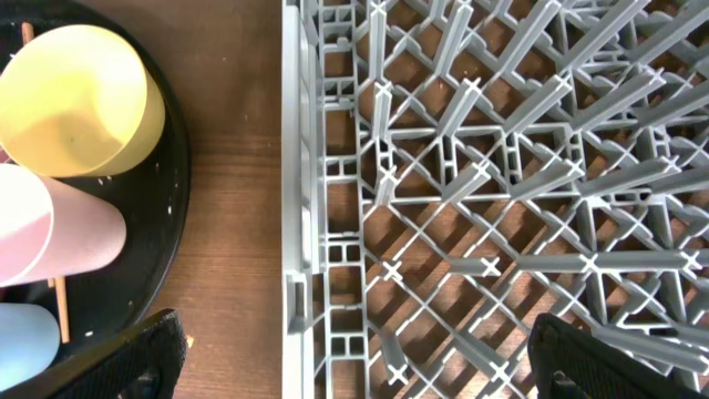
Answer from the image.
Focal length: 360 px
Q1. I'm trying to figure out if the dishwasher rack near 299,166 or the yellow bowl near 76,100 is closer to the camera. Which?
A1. the dishwasher rack

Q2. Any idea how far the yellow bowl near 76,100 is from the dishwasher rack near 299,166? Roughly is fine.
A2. 25 cm

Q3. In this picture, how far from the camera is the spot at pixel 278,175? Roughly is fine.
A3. 30 cm

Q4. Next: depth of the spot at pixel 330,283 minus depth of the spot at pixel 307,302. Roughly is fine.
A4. 7 cm

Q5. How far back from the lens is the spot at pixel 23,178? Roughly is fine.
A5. 23 cm

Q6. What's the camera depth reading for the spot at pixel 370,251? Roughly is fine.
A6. 29 cm

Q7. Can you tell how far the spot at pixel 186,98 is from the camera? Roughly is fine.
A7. 32 cm

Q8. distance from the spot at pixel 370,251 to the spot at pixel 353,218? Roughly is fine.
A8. 3 cm

